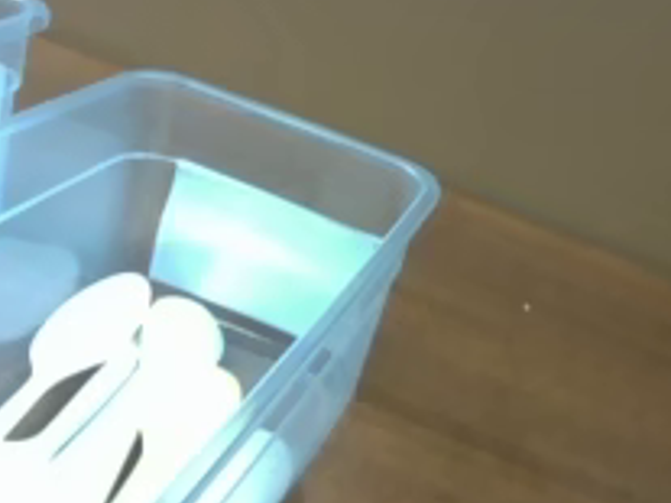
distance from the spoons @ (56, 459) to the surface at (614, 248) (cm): 37.3
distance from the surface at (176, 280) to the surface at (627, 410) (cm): 20.7
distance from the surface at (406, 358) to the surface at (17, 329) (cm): 15.6
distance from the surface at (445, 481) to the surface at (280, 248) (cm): 11.3
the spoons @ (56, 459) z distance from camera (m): 0.354
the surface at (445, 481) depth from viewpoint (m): 0.401
